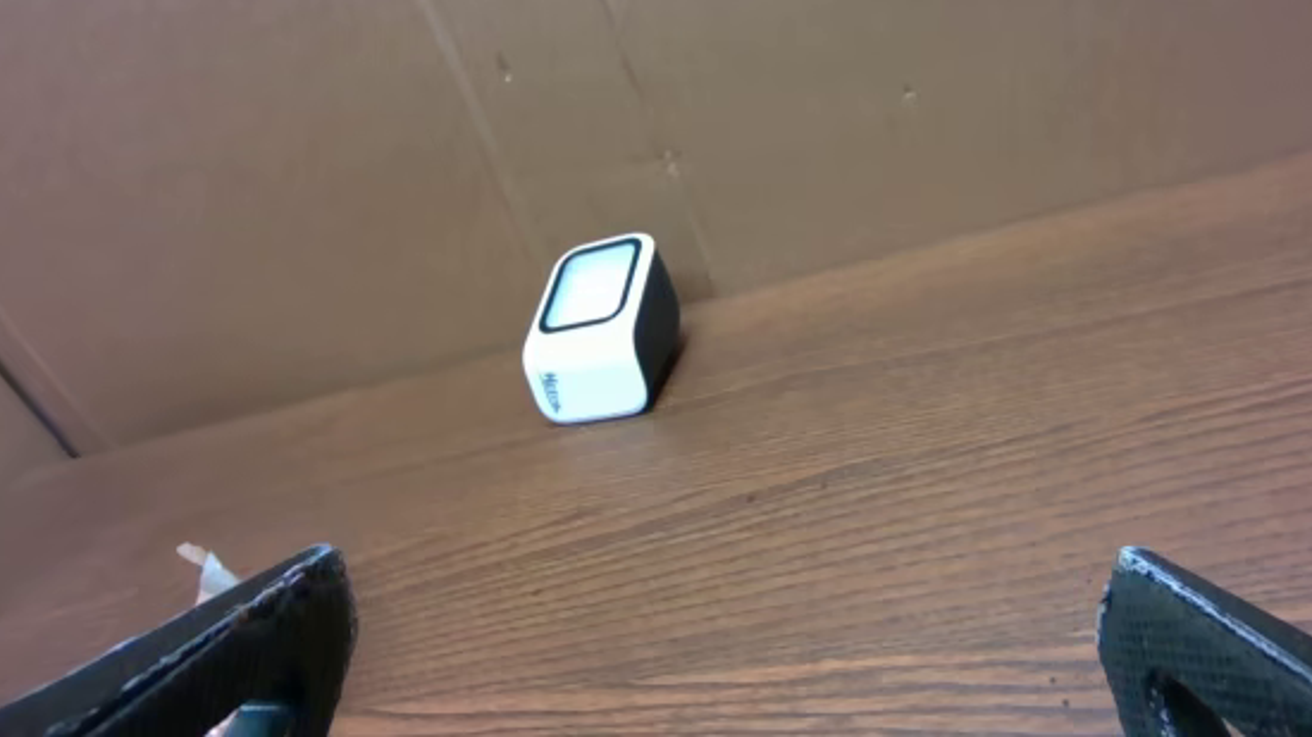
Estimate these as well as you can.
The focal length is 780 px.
The distance from the camera to the white barcode scanner at pixel (x=599, y=347) is 514 millimeters.
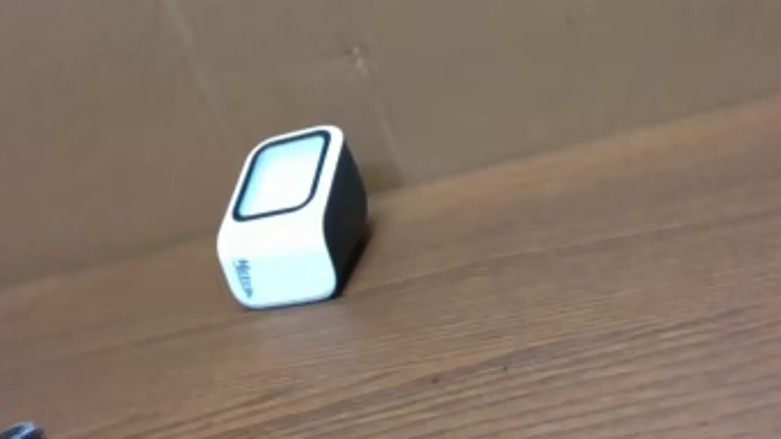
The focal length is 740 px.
The distance from the camera to the white barcode scanner at pixel (x=291, y=234) is 514 millimeters.
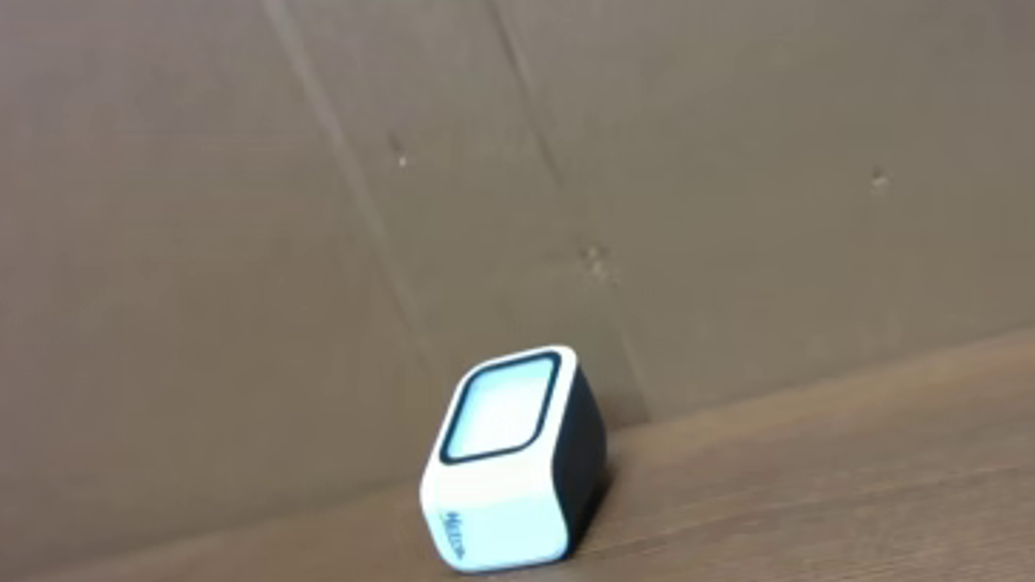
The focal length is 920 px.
The distance from the camera to the white barcode scanner at pixel (x=511, y=478) is 515 millimeters.
